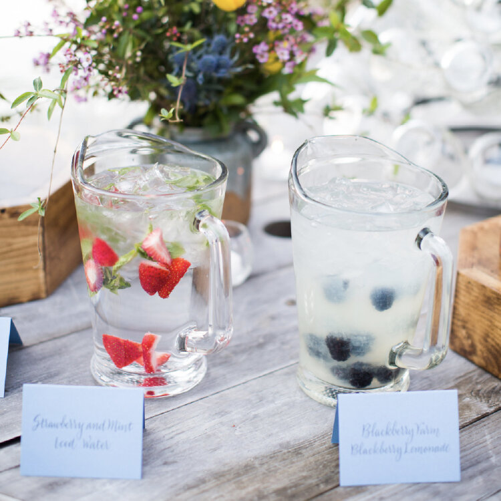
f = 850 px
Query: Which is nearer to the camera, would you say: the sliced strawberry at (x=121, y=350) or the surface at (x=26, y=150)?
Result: the sliced strawberry at (x=121, y=350)
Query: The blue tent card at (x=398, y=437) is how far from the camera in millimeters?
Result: about 661 millimetres
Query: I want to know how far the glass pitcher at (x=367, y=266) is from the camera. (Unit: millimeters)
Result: about 674 millimetres
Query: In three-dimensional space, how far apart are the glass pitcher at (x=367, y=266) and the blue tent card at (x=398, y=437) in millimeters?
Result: about 135 millimetres
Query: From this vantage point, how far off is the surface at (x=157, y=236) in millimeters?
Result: about 675 millimetres
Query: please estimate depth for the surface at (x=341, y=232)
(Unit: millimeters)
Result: about 666 millimetres
